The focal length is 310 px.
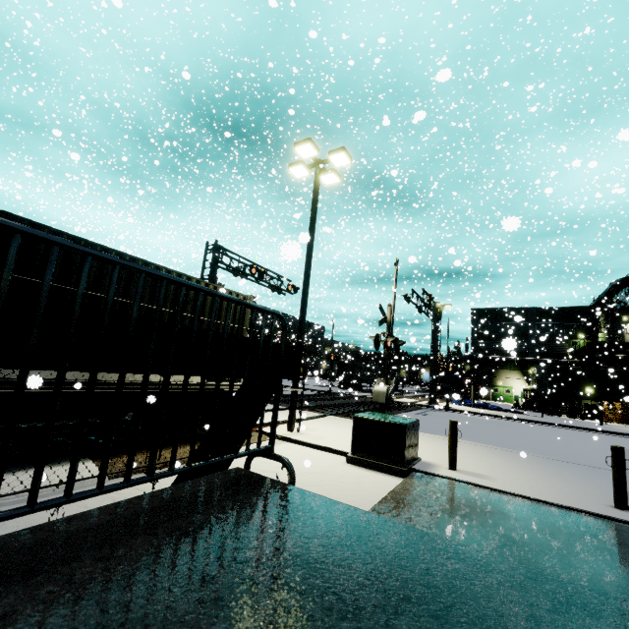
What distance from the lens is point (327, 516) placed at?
1.44 m

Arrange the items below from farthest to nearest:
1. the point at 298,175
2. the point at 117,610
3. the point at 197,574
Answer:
the point at 298,175 → the point at 197,574 → the point at 117,610

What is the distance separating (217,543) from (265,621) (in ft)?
1.29

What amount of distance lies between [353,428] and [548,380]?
117ft

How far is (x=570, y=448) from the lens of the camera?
1407 cm

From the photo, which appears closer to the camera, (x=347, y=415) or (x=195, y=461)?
(x=195, y=461)

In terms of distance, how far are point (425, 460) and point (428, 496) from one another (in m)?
2.54

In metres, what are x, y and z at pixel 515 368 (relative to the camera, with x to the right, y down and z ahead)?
(31.27, 8.33, 48.94)

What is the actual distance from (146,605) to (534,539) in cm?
591

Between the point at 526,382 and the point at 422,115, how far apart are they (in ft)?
178

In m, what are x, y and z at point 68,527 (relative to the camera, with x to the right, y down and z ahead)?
(-0.90, 0.78, 1.15)

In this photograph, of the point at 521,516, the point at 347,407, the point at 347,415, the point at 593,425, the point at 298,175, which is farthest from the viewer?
the point at 593,425

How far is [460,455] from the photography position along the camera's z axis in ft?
30.7

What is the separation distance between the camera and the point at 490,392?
5000 centimetres

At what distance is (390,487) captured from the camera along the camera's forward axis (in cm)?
646

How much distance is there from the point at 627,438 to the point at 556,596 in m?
27.4

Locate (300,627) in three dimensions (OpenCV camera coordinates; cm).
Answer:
(-4, 80, 81)

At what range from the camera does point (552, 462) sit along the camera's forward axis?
969 cm

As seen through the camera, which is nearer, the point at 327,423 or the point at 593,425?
the point at 327,423

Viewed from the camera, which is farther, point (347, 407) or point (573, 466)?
point (347, 407)

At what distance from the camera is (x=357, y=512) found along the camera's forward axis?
1.51 metres

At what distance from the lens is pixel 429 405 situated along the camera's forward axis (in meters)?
26.8

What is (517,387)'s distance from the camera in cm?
4831
